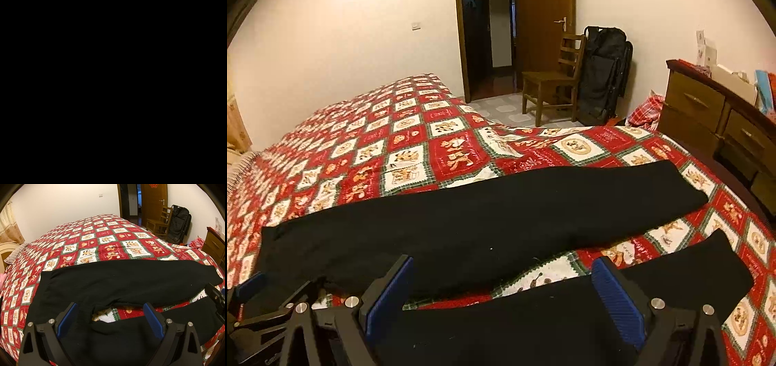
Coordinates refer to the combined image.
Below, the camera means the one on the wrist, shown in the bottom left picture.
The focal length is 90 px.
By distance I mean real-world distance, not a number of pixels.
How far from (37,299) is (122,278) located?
28.0 centimetres

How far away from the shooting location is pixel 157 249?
309 millimetres

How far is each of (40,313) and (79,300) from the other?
132mm

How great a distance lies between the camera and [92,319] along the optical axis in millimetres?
172

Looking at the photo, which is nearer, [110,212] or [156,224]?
[156,224]

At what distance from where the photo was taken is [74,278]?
24.4cm

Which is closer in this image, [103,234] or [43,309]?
[43,309]

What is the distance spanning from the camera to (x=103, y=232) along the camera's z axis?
456 millimetres

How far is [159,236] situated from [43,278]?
2200mm

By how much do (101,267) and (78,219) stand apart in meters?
2.04

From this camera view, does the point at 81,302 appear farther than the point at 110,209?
No

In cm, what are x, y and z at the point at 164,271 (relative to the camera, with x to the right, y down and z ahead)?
(15.8, -2.2, 21.5)

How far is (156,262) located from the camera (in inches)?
9.76

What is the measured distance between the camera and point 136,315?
16.5 centimetres

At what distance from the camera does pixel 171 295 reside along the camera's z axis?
6.44 inches

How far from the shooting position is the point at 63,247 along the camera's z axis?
39.9 centimetres

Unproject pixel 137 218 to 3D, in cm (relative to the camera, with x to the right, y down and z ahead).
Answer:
(134.1, -297.6, 320.7)
